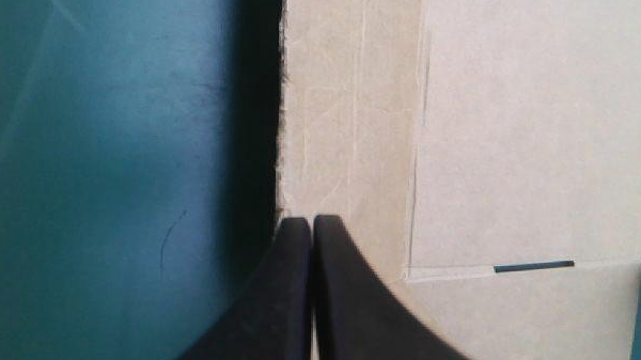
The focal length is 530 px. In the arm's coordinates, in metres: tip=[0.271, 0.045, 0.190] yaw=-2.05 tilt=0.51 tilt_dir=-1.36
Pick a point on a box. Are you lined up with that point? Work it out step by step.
Box: at (503, 100)
Going straight down, the gripper lands at: (206, 183)
Offset right in the picture: about 0.159 m
Offset up in the picture: about 0.030 m
Picture right, in the arm's axes = (cos(yaw), sin(yaw)) = (cos(-2.05), sin(-2.05)) = (-0.461, -0.887)
Picture up, in the arm's axes = (-sin(yaw), cos(yaw)) = (0.887, -0.461)
Move = offset right * picture right + offset up * picture up = 0.159 * (-0.461, -0.887) + 0.030 * (0.887, -0.461) = (-0.047, -0.155) m
Goal = tip + move = (0.271, 0.045) + (-0.047, -0.155) = (0.224, -0.110) m
Distance to move = sqrt((-0.047)^2 + (-0.155)^2) = 0.162 m
Lined up (within 0.02 m)? 0.162 >= 0.02, so no
